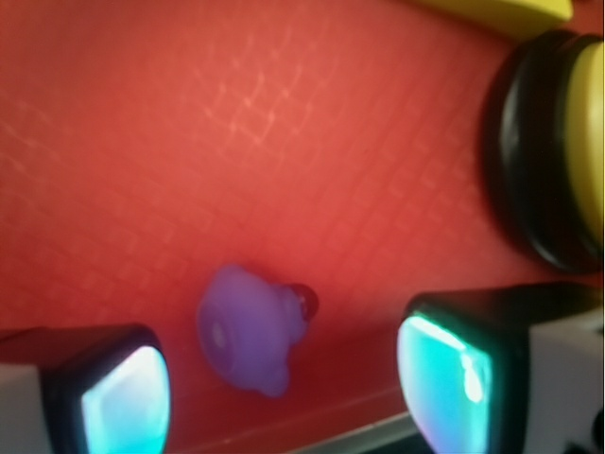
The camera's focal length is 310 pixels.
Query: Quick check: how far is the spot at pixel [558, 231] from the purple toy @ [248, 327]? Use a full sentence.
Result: The 3D distance between the spot at pixel [558, 231] and the purple toy @ [248, 327] comes to 4in.
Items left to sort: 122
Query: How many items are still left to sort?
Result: 122 items
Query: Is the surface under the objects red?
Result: Yes, the surface is red.
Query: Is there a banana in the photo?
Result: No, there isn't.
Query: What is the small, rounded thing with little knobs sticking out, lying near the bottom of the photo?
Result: A small purple toy
